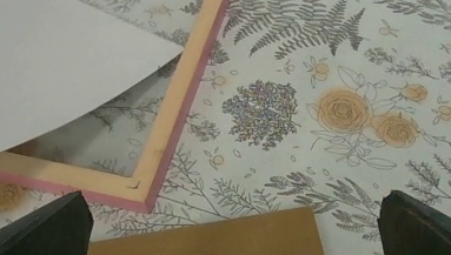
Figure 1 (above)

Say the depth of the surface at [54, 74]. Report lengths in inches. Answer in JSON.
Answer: {"result_in": 15.9}
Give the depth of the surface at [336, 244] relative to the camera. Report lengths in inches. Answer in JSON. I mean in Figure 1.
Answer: {"result_in": 12.7}
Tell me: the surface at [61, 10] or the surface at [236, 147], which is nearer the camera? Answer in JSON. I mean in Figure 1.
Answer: {"result": "surface at [236, 147]"}
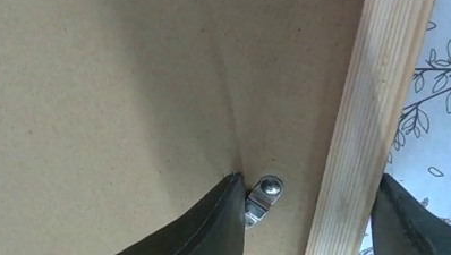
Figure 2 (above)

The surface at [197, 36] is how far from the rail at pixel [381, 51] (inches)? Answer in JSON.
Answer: {"result_in": 2.0}
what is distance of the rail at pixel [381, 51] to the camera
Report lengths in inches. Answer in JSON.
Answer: {"result_in": 4.7}
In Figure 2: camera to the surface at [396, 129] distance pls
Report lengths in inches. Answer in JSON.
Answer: {"result_in": 5.0}
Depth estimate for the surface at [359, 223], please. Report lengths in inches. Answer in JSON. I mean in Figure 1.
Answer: {"result_in": 12.9}
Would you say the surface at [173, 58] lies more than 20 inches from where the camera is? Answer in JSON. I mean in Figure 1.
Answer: {"result": false}
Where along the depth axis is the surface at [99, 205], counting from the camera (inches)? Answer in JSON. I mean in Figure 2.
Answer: {"result_in": 6.9}
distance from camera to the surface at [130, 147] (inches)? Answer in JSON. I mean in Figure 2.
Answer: {"result_in": 6.4}
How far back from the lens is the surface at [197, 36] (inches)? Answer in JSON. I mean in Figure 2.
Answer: {"result_in": 5.4}
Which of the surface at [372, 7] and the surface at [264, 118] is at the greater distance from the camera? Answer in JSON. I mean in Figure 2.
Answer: {"result": "surface at [264, 118]"}
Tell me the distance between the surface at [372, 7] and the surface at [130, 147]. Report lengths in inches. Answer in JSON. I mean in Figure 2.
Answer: {"result_in": 3.4}
